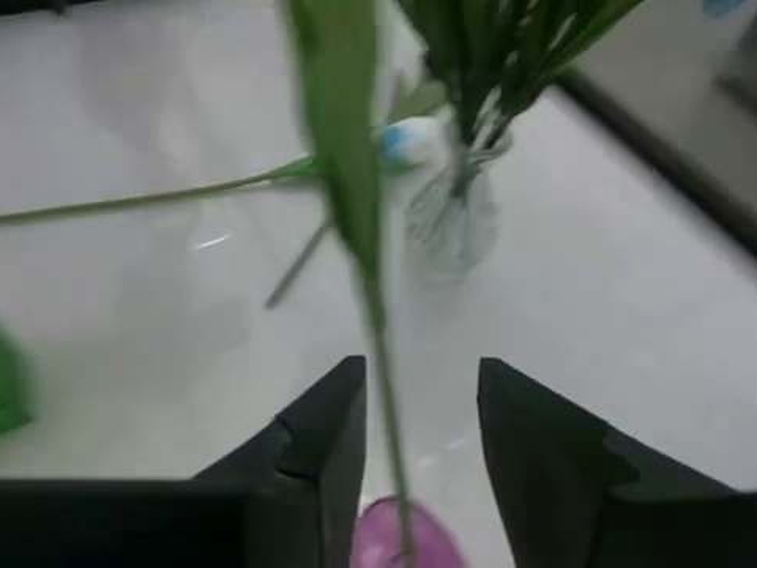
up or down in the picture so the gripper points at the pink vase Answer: Down.
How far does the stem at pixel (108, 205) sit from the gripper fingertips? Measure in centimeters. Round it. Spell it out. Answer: Thirty-four centimetres.
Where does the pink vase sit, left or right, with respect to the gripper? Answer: Left.
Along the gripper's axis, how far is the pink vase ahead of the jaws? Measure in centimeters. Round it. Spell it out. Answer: Five centimetres.
